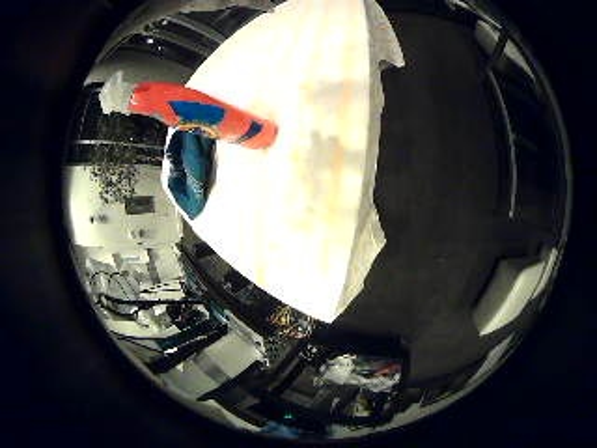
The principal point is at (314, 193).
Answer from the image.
From the viewpoint of this photo, the surface at <215, 189> is 0.32 metres away.
The distance from the surface at <351, 243> to the surface at <232, 247> is 0.28 metres.
Between the surface at <230, 105> and the surface at <232, 247>, the more distant from the lens is the surface at <232, 247>.
The depth of the surface at <351, 243> is 0.18 metres.
The surface at <312, 99> and the surface at <230, 105> are 0.12 metres apart.
